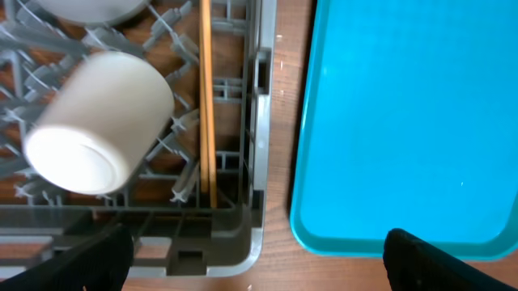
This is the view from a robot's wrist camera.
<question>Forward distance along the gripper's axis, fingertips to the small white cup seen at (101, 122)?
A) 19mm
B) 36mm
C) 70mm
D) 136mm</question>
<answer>C</answer>
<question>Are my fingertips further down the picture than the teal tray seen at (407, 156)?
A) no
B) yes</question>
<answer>B</answer>
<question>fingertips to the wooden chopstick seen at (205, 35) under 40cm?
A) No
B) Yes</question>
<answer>B</answer>
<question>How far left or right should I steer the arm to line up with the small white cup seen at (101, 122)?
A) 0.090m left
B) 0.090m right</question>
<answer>A</answer>
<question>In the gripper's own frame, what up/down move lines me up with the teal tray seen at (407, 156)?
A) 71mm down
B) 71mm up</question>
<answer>A</answer>
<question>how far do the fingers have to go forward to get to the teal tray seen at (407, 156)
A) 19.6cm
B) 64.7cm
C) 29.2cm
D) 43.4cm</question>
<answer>A</answer>
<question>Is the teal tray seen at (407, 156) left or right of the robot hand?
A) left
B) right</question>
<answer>B</answer>
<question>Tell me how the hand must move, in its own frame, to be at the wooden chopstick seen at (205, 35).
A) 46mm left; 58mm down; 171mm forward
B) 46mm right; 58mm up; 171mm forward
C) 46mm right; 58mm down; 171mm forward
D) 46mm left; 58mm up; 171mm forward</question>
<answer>D</answer>
